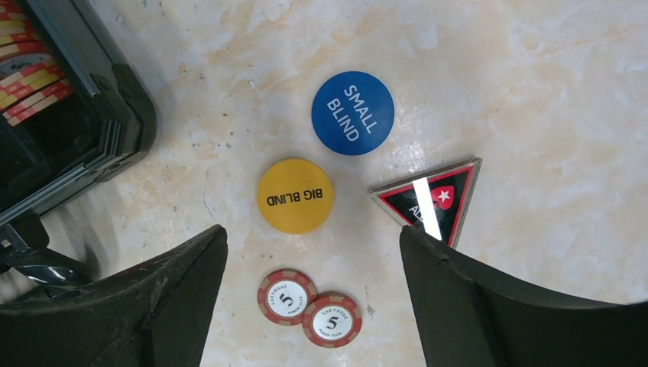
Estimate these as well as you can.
Which is closer to the gripper's jaws: the blue button at x=351, y=114, or the yellow button at x=296, y=194? The yellow button
